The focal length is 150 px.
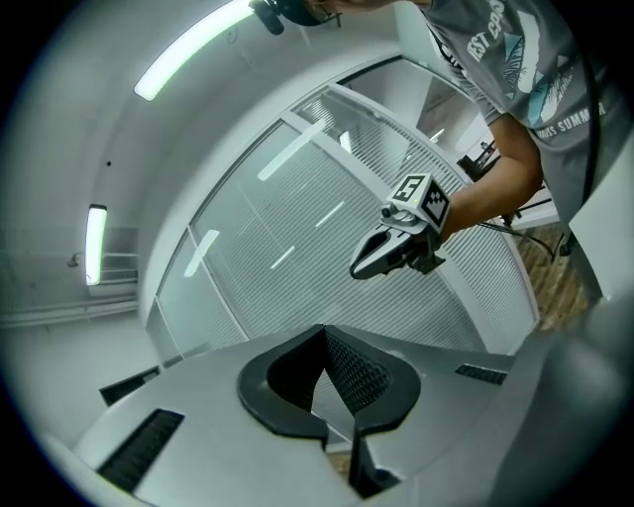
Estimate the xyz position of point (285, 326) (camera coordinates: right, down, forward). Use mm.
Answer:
(-210, 469, 873)

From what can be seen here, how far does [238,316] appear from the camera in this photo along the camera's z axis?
0.965m

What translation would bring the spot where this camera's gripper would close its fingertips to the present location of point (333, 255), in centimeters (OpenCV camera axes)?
(7.0, -3.1, 70.7)

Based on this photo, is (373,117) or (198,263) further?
(198,263)

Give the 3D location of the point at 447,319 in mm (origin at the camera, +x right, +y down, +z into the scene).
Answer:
(719, 379, 646)

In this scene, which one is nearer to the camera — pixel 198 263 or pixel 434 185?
pixel 434 185

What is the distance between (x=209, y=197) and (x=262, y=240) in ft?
2.270

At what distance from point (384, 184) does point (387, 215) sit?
625 mm

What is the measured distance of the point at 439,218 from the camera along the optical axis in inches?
7.51

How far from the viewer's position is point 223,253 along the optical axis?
101.2 centimetres

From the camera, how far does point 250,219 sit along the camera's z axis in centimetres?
96.0

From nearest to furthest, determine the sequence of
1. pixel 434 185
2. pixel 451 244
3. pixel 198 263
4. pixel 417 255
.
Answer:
pixel 434 185
pixel 417 255
pixel 451 244
pixel 198 263

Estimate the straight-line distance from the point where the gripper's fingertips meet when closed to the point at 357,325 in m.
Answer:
0.772

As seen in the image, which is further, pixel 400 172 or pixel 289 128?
pixel 289 128

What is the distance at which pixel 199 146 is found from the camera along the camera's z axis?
109.6cm

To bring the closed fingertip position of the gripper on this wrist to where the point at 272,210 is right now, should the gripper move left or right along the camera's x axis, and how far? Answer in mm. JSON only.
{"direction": "left", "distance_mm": 304}

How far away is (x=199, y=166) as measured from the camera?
1112 mm

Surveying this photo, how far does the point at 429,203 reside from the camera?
0.182m

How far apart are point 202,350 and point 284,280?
3.994ft

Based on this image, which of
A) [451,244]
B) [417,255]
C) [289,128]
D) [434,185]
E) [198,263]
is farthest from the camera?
[198,263]

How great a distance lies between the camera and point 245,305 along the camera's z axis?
3.132ft

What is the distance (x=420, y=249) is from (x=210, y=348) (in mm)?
1675

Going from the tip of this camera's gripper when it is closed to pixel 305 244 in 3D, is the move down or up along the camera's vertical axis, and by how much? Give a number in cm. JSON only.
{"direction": "up", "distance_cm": 9.9}

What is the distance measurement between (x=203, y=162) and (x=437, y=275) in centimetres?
204.9

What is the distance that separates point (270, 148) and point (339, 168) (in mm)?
559

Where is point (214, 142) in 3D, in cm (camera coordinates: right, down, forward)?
(-100.9, -106.3, 107.3)

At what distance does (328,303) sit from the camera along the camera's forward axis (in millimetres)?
814
